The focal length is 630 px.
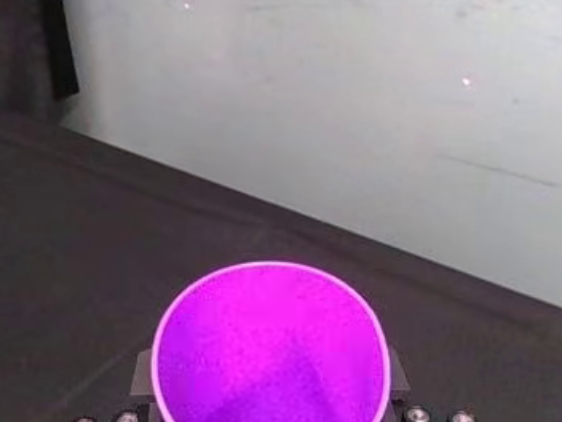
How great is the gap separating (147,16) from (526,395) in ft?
2.453

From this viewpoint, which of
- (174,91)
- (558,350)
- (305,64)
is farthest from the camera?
(174,91)

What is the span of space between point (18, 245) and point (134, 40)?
1.800ft

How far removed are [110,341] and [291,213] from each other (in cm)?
19.2

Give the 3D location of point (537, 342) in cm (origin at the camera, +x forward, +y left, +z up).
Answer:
(39.7, -15.6, -8.0)

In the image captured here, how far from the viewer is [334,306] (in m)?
0.178

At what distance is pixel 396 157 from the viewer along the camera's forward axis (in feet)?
2.485

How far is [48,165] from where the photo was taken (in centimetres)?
59.6

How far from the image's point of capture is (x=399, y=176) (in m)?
0.765

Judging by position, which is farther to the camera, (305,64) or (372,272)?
(305,64)

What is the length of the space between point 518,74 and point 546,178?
111 millimetres

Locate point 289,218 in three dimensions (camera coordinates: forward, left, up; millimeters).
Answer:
(514, -6, -6)

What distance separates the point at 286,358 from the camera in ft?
0.624

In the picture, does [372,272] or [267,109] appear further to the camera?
[267,109]

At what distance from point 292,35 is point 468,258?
33.9 cm

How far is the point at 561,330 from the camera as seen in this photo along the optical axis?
1.337ft

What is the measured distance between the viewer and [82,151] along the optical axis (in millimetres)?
621

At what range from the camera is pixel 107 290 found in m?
0.434

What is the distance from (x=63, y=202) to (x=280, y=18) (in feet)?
1.248

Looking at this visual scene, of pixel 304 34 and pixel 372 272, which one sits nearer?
pixel 372 272

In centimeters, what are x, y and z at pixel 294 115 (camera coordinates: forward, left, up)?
(82.3, -1.6, 12.4)

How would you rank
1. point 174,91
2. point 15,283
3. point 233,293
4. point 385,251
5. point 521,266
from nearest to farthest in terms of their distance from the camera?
1. point 233,293
2. point 15,283
3. point 385,251
4. point 521,266
5. point 174,91

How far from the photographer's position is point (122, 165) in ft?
1.958
